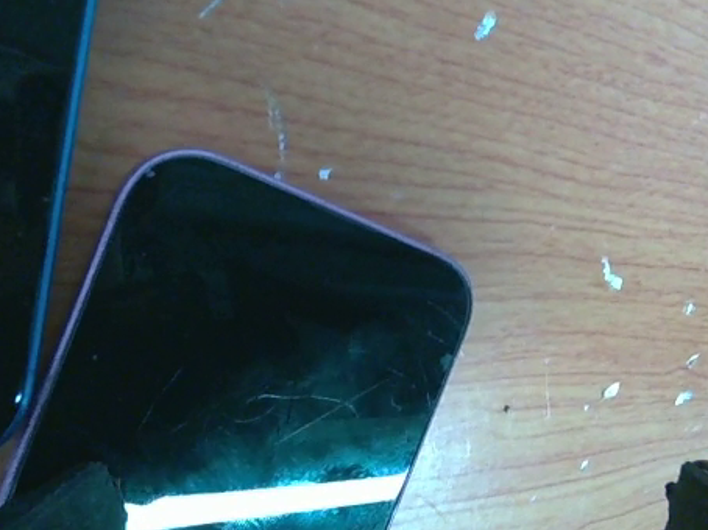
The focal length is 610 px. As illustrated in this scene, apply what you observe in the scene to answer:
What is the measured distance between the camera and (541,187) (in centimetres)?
13.4

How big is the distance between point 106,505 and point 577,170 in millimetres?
115

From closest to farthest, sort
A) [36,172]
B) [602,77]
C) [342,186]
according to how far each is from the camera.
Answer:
[36,172]
[342,186]
[602,77]

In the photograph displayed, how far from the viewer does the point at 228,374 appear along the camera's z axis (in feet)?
0.344

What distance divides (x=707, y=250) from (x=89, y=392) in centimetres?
15.5

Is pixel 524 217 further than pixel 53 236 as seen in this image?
Yes

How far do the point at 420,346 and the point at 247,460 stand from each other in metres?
0.039

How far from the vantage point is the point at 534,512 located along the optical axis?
153 millimetres

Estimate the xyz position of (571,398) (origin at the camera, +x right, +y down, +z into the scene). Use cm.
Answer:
(5.5, 3.4, 15.1)

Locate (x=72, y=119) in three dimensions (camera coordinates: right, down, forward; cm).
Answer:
(-3.9, -2.0, 8.8)

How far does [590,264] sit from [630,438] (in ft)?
0.181

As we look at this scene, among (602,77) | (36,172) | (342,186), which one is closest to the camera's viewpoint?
(36,172)

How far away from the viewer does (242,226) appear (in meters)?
0.101

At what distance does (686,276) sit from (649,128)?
0.143ft

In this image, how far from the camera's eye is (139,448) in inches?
3.96

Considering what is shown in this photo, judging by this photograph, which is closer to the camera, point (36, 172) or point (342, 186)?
point (36, 172)

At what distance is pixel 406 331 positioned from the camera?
11.8 cm

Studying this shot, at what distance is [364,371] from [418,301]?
17 millimetres

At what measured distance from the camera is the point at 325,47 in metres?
0.109

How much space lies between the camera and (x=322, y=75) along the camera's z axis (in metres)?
0.109

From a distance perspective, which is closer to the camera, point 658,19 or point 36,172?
point 36,172

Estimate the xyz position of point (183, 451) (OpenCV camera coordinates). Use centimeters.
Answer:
(-2.9, 3.1, 10.4)

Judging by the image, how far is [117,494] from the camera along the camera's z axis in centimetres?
9.7
